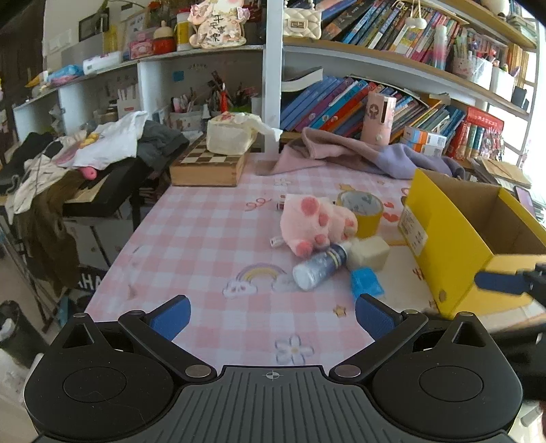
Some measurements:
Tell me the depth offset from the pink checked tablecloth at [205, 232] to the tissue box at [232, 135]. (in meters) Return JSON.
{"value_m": 0.099}
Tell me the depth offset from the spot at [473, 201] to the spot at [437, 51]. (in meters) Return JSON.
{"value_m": 0.102}
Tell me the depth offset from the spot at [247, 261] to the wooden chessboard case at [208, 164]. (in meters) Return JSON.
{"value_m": 0.148}
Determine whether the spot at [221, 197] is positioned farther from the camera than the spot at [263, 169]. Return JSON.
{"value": false}
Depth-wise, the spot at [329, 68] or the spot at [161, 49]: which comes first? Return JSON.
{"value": "spot at [161, 49]"}
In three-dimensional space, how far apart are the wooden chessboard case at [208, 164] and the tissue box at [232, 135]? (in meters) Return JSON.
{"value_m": 0.077}
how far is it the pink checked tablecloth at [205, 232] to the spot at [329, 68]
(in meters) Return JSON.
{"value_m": 0.711}
